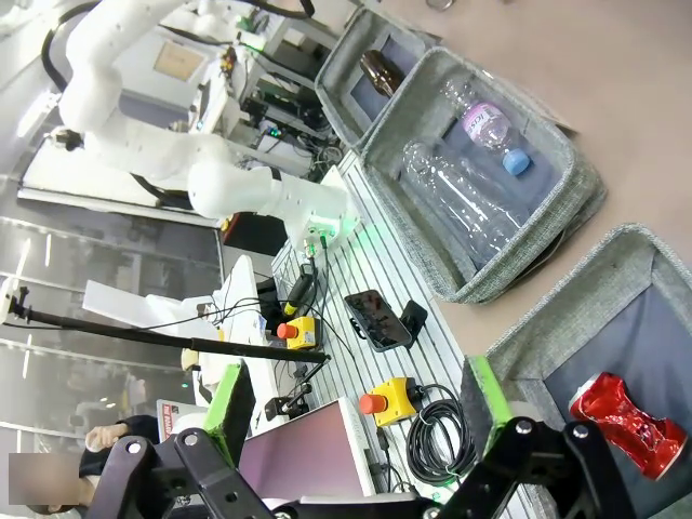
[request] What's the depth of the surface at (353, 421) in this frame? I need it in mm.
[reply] 783 mm.
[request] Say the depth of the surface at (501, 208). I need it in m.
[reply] Looks like 0.468 m.
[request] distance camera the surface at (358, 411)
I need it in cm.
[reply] It's 81.4 cm away.
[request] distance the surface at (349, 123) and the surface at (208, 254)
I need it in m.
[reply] About 3.337 m.
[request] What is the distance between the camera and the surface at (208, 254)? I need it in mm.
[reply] It's 3767 mm away.
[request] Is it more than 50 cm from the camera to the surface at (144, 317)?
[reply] Yep.
